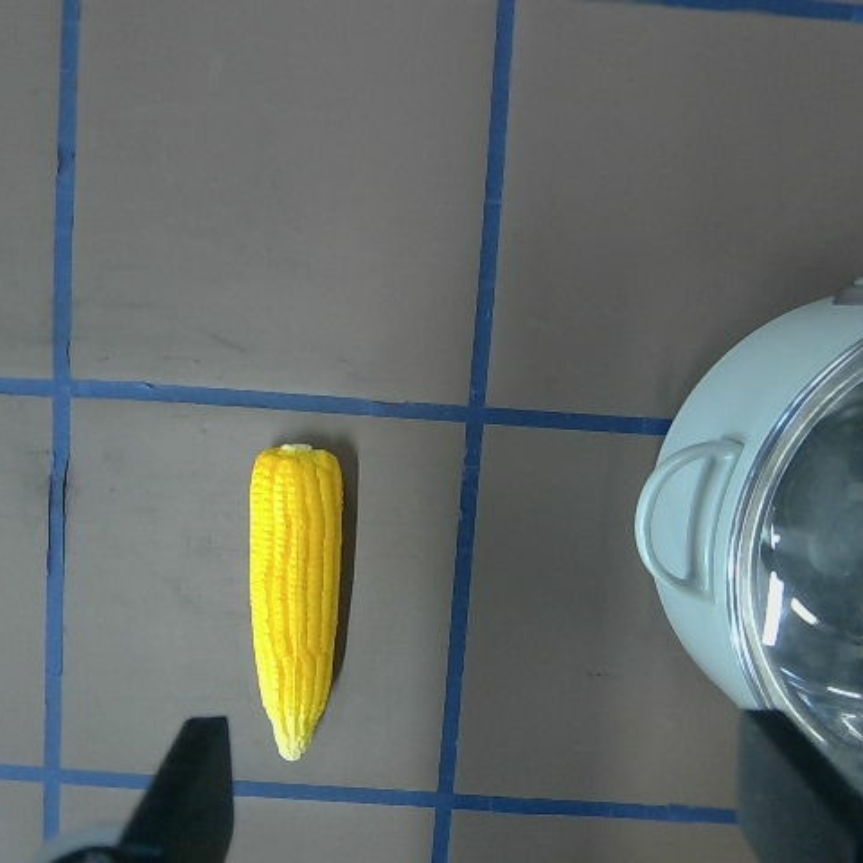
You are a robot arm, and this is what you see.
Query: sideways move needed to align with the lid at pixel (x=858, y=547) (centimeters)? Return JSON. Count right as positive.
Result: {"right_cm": 22.5}
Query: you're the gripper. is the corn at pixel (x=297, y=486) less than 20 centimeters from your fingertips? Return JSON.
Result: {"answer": false}
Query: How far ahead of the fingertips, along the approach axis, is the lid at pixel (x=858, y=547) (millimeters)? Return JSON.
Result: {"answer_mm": 280}
